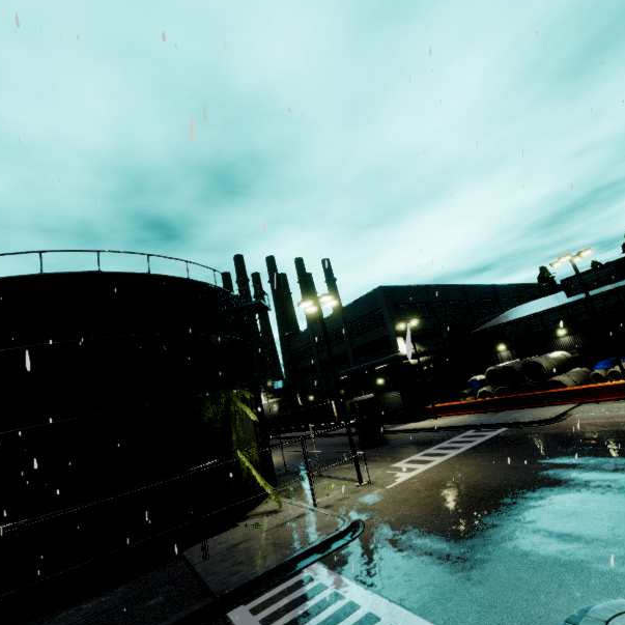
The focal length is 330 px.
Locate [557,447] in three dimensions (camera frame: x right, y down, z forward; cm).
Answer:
(1180, 651, 1588)

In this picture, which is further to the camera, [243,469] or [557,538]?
[243,469]

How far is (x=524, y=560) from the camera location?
808cm

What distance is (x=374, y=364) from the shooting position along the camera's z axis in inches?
1480

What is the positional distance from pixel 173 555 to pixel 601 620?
13.6 metres

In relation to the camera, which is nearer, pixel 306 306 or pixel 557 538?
pixel 557 538

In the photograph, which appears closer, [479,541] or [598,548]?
[598,548]

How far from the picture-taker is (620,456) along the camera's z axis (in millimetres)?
12917

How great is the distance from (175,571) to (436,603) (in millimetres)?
9409

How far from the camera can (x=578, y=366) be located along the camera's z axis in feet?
92.5

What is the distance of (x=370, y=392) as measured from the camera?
4077 cm

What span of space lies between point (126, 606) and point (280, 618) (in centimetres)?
559

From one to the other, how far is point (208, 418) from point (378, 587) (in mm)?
10336

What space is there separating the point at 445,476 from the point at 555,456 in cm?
482

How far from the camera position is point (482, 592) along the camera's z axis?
735 cm

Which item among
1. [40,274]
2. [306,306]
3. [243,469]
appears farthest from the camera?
[306,306]

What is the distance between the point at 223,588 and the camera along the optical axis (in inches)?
384

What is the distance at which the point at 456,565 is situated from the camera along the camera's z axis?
8553mm

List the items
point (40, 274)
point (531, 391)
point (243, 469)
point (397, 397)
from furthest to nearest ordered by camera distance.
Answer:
point (397, 397)
point (531, 391)
point (243, 469)
point (40, 274)

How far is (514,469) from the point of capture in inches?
566

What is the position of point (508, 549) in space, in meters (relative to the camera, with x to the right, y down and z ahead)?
(5.12, 6.20, 8.66)

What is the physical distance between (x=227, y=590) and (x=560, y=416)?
72.5 feet

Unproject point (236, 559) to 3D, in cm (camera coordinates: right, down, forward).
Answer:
(-256, 844, 1150)
